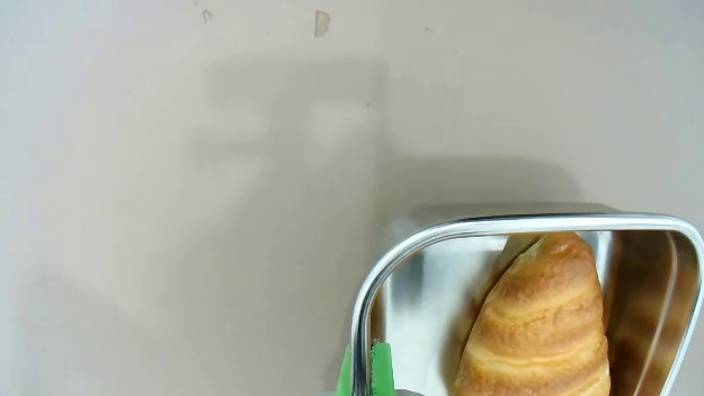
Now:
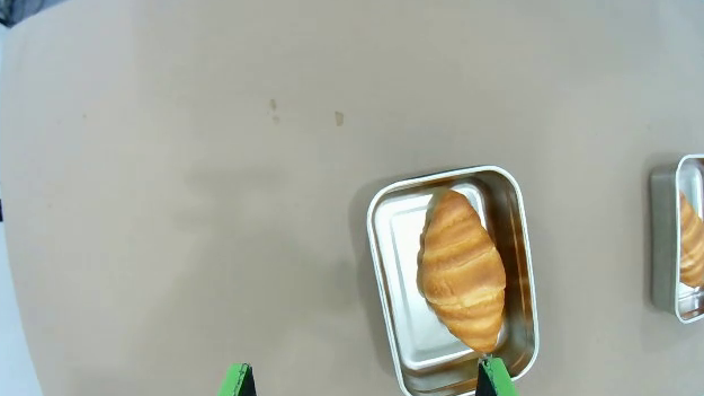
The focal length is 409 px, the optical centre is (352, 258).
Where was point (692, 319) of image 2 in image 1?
out of view
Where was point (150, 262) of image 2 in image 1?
[16, 226]
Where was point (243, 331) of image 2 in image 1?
[127, 351]
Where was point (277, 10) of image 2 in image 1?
out of view
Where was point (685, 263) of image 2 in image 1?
out of view
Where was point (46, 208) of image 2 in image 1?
out of view
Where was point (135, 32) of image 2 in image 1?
out of view
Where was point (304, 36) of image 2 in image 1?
out of view
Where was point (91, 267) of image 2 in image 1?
out of view
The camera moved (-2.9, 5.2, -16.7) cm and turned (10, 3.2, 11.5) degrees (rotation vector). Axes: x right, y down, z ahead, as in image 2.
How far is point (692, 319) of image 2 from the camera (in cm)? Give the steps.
Match in image 1: out of view, so can't triangulate
Estimated depth ≈ 33.9 cm
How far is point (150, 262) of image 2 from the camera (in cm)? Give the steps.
Match in image 1: (16, 226)
Lens distortion: too large to triangulate
Estimated depth ≈ 34.5 cm
